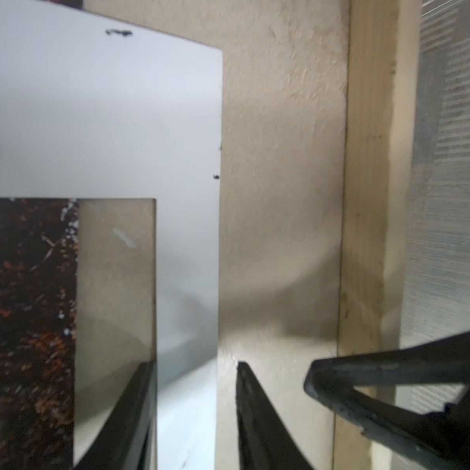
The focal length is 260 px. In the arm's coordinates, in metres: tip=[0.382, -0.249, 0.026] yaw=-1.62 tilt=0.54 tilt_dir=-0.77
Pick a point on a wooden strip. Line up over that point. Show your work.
Wooden strip: at (385, 23)
Going straight down, the gripper lands at: (188, 370)
Error right in the picture ≈ 0.076 m
Error up in the picture ≈ 0.125 m
Picture right, in the arm's axes = (cos(yaw), sin(yaw)) = (cos(-1.62), sin(-1.62)) = (-0.049, -0.999)
Picture up, in the arm's axes = (-sin(yaw), cos(yaw)) = (0.999, -0.049)
Move = error right × picture right + error up × picture up = 0.076 × (-0.049, -0.999) + 0.125 × (0.999, -0.049) = (0.121, -0.082) m
New position = tip + move = (0.382, -0.249) + (0.121, -0.082) = (0.503, -0.331) m
Distance to move = √(0.121² + (-0.082)²) = 0.146 m
Already lined up (within 0.02 m)? 0.146 ≥ 0.02, so no
